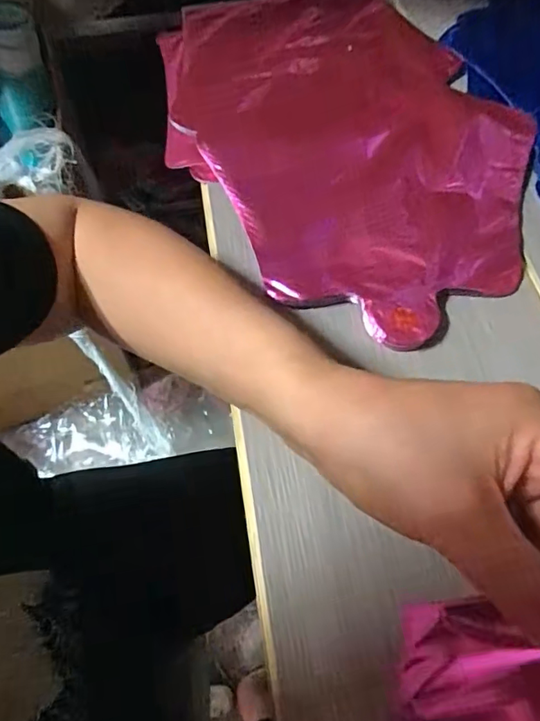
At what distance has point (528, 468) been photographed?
17.9 centimetres

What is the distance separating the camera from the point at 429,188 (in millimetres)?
369

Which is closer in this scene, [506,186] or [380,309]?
[380,309]

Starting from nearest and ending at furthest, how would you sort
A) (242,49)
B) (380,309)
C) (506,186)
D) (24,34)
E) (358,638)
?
(358,638)
(380,309)
(506,186)
(242,49)
(24,34)

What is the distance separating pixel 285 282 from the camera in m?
0.33

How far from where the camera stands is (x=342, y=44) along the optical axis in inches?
17.54

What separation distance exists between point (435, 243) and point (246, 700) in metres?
0.77

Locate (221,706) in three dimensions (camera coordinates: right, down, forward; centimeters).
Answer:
(-7.5, 52.6, 80.2)

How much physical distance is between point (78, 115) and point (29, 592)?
1016 mm

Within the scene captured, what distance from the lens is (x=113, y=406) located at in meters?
1.05

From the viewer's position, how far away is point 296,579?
0.27 meters

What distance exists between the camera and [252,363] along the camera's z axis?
22.3 centimetres

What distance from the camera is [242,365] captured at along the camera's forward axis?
0.23 m

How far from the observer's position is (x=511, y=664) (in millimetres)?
183

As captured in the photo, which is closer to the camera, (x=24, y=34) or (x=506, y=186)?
(x=506, y=186)

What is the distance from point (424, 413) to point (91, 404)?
38.46 inches

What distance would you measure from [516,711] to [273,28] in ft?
1.68

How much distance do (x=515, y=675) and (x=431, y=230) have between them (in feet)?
0.85

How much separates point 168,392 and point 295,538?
86.5cm

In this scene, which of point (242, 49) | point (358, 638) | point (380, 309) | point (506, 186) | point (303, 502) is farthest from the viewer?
point (242, 49)

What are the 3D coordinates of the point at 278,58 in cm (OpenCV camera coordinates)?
(0.7, -26.7, 44.6)

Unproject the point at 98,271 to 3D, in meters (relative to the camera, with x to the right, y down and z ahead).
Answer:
(-0.099, -0.051, 0.290)
